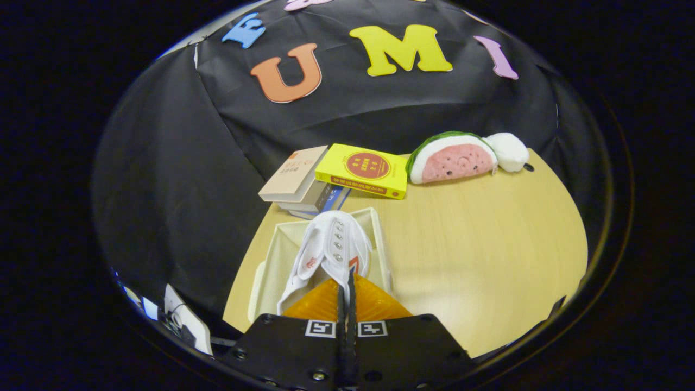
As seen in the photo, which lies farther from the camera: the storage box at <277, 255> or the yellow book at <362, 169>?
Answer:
I'd go with the yellow book.
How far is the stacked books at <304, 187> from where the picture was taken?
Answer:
Its depth is about 46.6 centimetres.
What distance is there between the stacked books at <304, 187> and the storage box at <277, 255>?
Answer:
Around 24.2 centimetres, point to point.
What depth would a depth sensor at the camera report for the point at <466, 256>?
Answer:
29.1 centimetres from the camera.
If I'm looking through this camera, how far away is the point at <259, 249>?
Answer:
It's roughly 47.7 centimetres from the lens.
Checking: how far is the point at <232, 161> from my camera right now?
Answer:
72.4 centimetres, roughly.
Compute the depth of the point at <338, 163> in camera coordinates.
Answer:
It's about 49.6 centimetres away.
